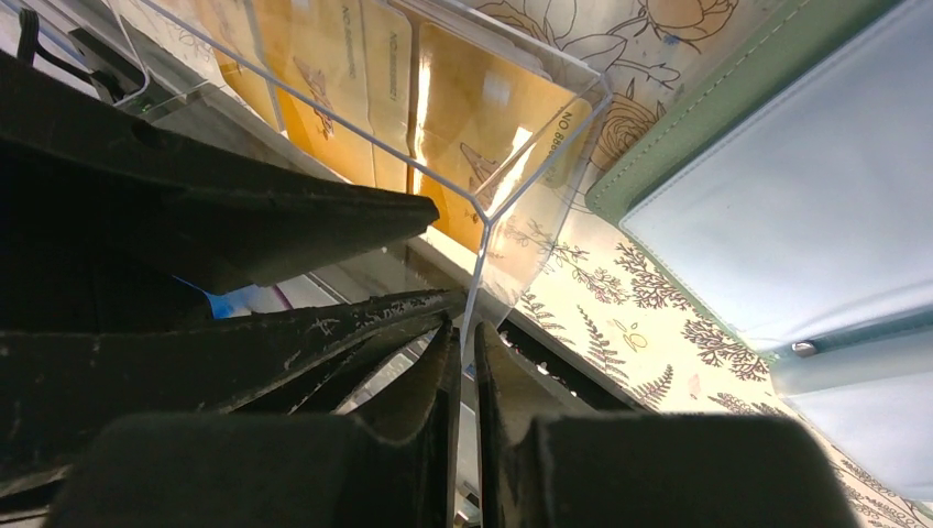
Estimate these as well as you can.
> If the image were mistakenly rotated 180 degrees, which side of centre would the green cover near <811, 26> land on, right or left?
Left
> If the camera were level and pointing due north, would the green cover near <811, 26> be toward the west or east?
East
